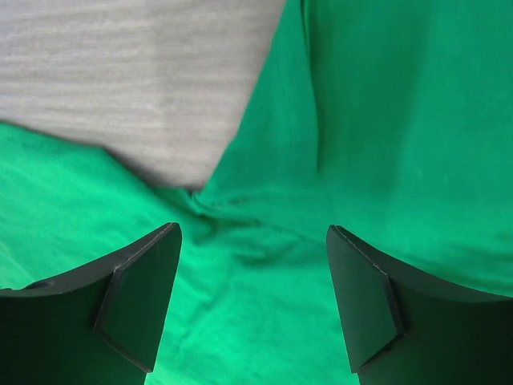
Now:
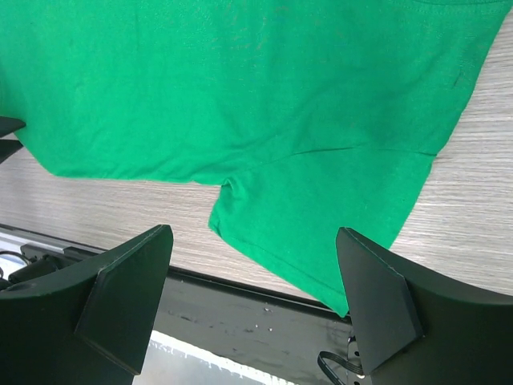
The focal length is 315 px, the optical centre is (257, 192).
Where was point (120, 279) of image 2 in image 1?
on the gripper
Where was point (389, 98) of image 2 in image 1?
out of view
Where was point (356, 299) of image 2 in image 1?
on the gripper
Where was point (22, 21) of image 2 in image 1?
out of view
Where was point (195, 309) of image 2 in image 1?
out of view
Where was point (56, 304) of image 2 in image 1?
on the gripper
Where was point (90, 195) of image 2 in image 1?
hidden
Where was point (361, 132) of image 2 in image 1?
out of view
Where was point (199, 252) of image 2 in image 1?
out of view
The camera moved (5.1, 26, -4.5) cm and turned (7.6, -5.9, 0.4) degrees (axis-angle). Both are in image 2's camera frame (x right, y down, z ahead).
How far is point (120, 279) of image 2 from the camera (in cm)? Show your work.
Match in image 1: it moves with the camera, so can't triangulate
Estimated depth ≈ 9.5 cm
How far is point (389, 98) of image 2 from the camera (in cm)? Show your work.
Match in image 1: out of view, so can't triangulate
Estimated depth ≈ 22.9 cm
